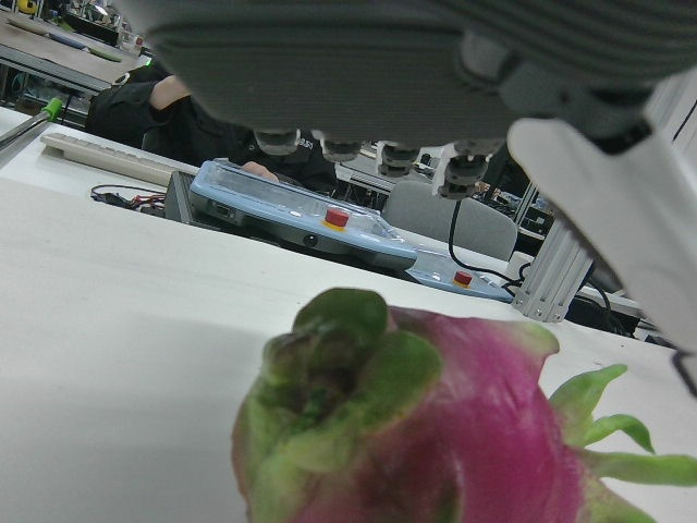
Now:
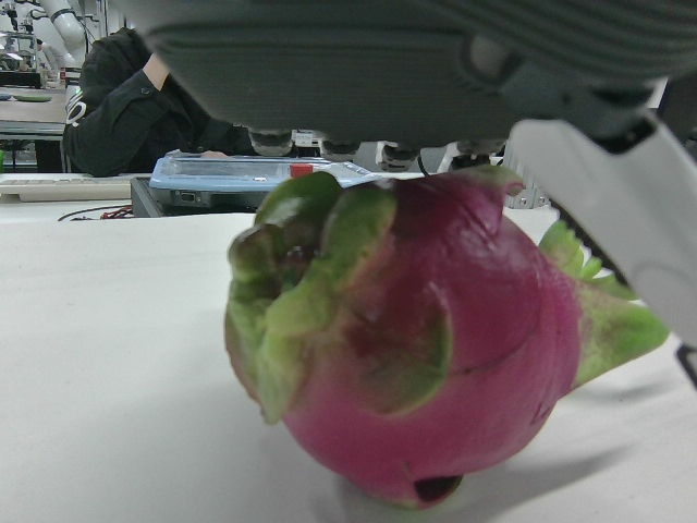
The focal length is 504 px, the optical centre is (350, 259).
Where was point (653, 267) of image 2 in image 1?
on the gripper
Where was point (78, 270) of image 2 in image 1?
[101, 262]
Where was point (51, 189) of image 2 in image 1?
[95, 154]
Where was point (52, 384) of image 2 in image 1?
[44, 385]
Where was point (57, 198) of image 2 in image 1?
[97, 165]
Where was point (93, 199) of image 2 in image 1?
[130, 177]
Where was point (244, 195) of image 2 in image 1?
[275, 225]
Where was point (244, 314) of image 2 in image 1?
[262, 417]
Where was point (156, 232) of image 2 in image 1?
[183, 241]
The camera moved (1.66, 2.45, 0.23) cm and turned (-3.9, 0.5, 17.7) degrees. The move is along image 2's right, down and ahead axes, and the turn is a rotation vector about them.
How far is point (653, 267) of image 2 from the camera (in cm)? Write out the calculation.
Match in image 1: it moves with the camera, so can't triangulate
Depth by eye ≈ 7.4 cm
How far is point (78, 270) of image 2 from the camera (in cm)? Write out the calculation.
Match in image 1: (101, 262)
Lens distortion: small
Without the rotation = (101, 262) rotated by (3.9, -0.5, -17.7) degrees = (104, 305)
Parallax in y = 305 − 270 = 35 px
Pixels from centre = 305 − 259 = 46 px
Depth = (focal length × move down − pixels from centre × move ahead) / parallax = (504 × 2.45 − 46 × 0.23) / 35 = (1234.8 − 10.58) / 35 = 1224.22 / 35 = 35.0 cm
